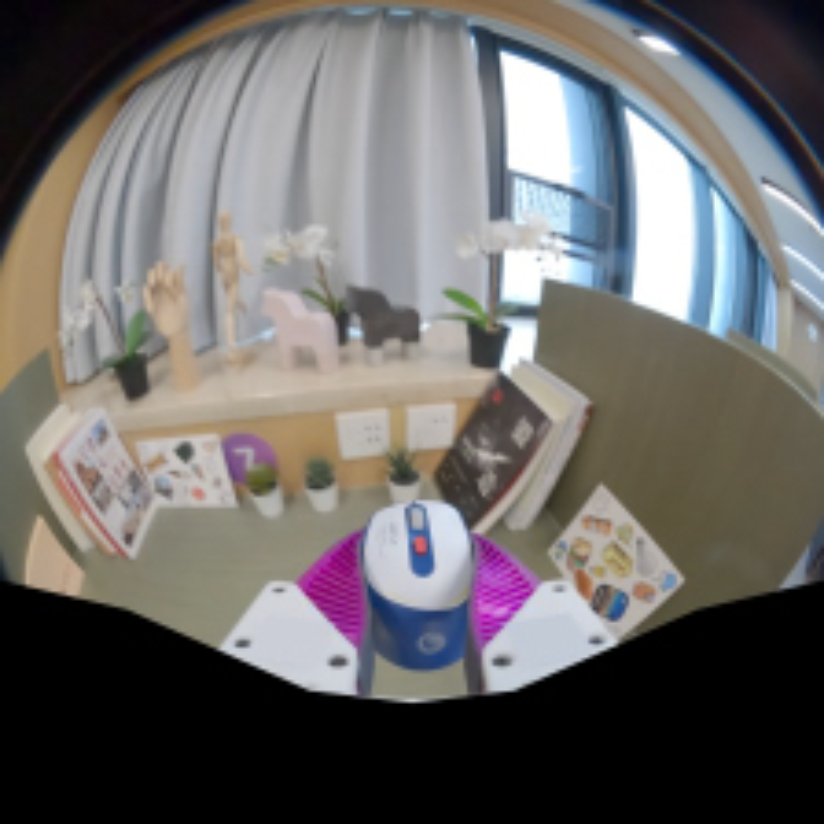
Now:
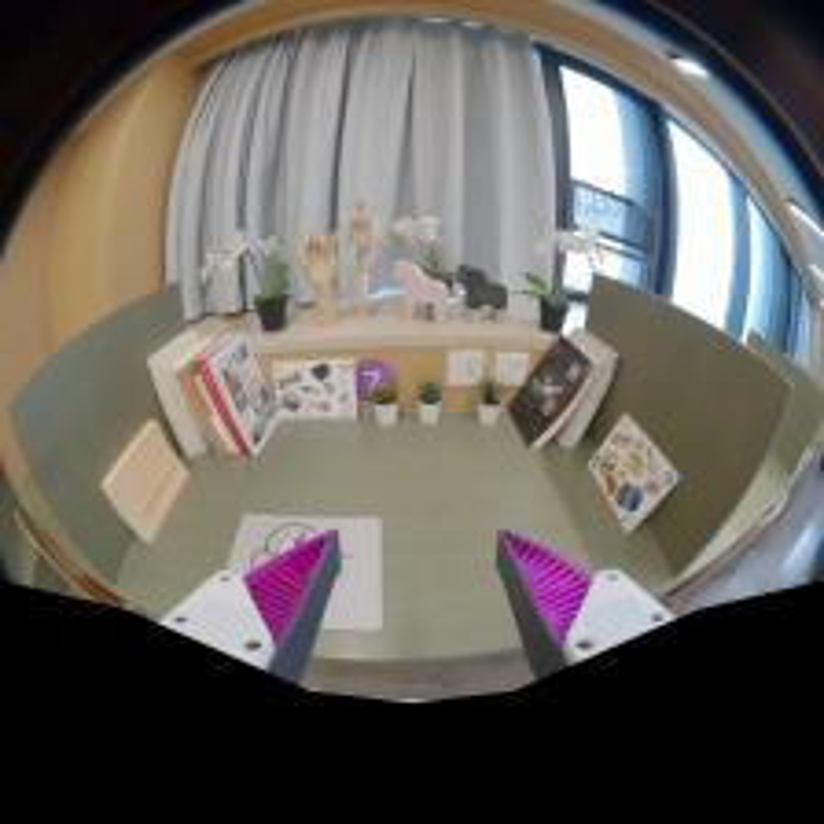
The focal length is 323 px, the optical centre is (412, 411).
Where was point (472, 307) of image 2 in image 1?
[371, 344]
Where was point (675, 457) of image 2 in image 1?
[676, 553]
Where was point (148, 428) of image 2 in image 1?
[39, 525]
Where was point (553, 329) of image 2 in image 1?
[489, 365]
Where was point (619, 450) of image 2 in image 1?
[594, 538]
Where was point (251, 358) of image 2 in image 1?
[113, 438]
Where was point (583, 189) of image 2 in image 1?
[523, 182]
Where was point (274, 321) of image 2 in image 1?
[138, 386]
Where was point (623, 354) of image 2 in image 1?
[595, 399]
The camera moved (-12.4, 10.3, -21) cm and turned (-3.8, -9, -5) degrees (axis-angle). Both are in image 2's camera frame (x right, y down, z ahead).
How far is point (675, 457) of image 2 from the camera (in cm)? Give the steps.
In image 1: (676, 553)
Lens distortion: too large to triangulate
Estimated depth ≈ 41.9 cm
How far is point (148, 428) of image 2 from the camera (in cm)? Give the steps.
In image 1: (39, 525)
Lens distortion: too large to triangulate
Estimated depth ≈ 49.3 cm
